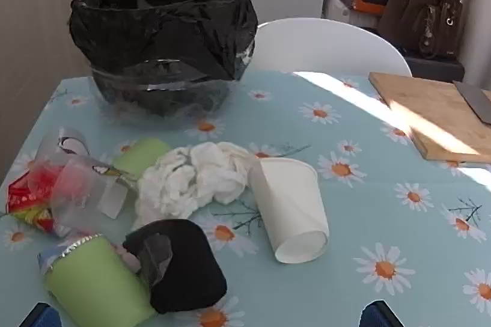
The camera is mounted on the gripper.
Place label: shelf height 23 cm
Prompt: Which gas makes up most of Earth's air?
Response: Nitrogen

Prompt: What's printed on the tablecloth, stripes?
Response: No, the tablecloth is printed with daisy-like flowers.

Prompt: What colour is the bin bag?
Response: Black

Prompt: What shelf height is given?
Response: The shelf height given is 23 cm.

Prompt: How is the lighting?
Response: It is daylight, with a bright streak of sun falling across the right side of the table.

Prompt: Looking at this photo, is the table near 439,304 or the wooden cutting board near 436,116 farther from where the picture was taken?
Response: wooden cutting board

